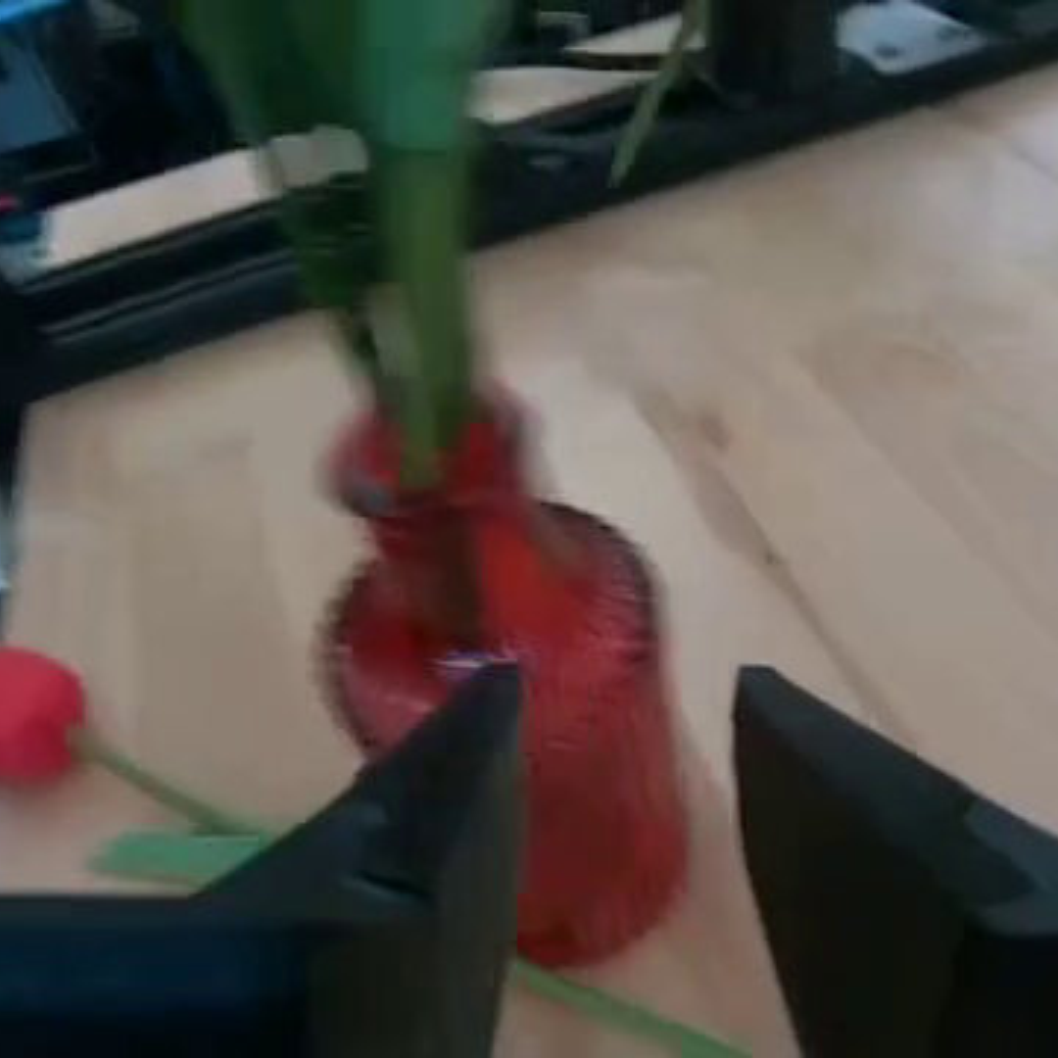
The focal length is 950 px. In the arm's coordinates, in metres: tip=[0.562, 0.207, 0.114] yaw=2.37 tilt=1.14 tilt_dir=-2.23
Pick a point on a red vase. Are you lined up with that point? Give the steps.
Red vase: at (504, 577)
Spot straight below the gripper: (729, 1012)
Error right in the picture ≈ -0.019 m
Error up in the picture ≈ 0.029 m
Picture right, in the arm's axes = (cos(yaw), sin(yaw)) = (cos(2.37), sin(2.37)) = (-0.717, 0.697)
Picture up, in the arm's axes = (-sin(yaw), cos(yaw)) = (-0.697, -0.717)
Move = error right × picture right + error up × picture up = -0.019 × (-0.717, 0.697) + 0.029 × (-0.697, -0.717) = (-0.007, -0.034) m
New position = tip + move = (0.562, 0.207) + (-0.007, -0.034) = (0.555, 0.173) m
Distance to move = √((-0.007)² + (-0.034)²) = 0.035 m
Lined up (within 0.02 m)? 0.035 ≥ 0.02, so no
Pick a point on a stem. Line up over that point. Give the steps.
Stem: at (86, 745)
Spot straight below the gripper: (729, 1012)
Error right in the picture ≈ -0.162 m
Error up in the picture ≈ 0.074 m
Picture right, in the arm's axes = (cos(yaw), sin(yaw)) = (cos(2.37), sin(2.37)) = (-0.717, 0.697)
Picture up, in the arm's axes = (-sin(yaw), cos(yaw)) = (-0.697, -0.717)
Move = error right × picture right + error up × picture up = -0.162 × (-0.717, 0.697) + 0.074 × (-0.697, -0.717) = (0.065, -0.166) m
New position = tip + move = (0.562, 0.207) + (0.065, -0.166) = (0.627, 0.041) m
Distance to move = √(0.065² + (-0.166)²) = 0.178 m
Already lined up (within 0.02 m)? 0.178 ≥ 0.02, so no
